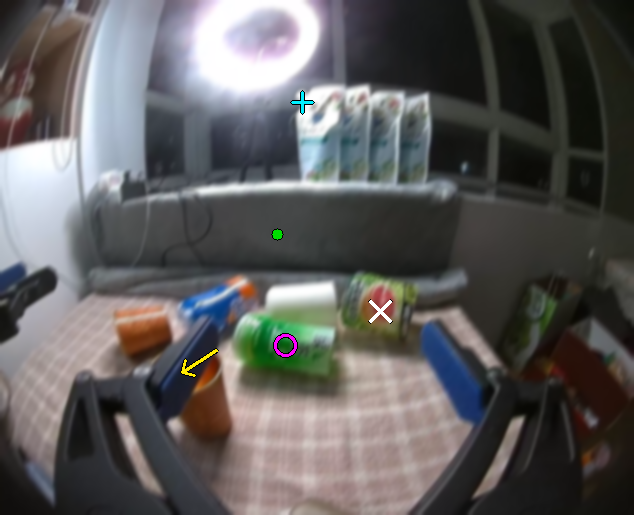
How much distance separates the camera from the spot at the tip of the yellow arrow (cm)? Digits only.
7.1
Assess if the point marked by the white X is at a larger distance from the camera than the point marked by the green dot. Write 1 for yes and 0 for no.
0
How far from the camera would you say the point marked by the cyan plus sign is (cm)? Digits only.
47.8
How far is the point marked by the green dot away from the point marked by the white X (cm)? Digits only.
22.1
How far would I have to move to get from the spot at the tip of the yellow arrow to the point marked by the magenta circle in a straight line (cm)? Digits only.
19.4
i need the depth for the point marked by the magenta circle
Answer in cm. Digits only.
25.4
